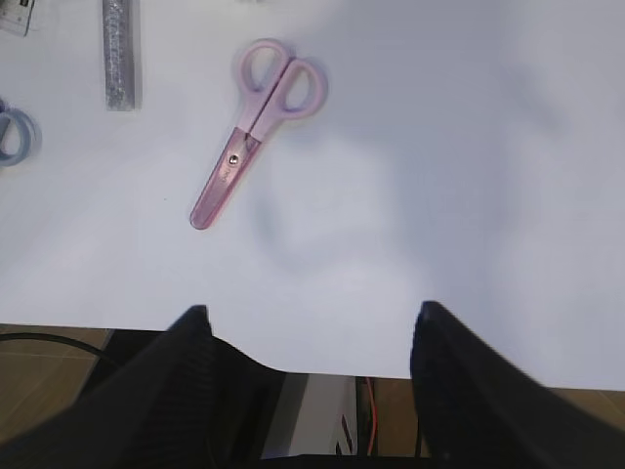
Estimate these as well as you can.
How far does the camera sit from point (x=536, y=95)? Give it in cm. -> 26.8 cm from the camera.
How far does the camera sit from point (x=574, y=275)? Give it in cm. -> 28.2 cm from the camera.
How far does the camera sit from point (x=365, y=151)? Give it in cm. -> 28.5 cm from the camera.
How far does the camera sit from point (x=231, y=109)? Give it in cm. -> 29.1 cm from the camera.
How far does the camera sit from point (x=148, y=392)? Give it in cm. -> 7.9 cm from the camera.
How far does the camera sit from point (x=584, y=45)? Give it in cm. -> 26.1 cm from the camera.
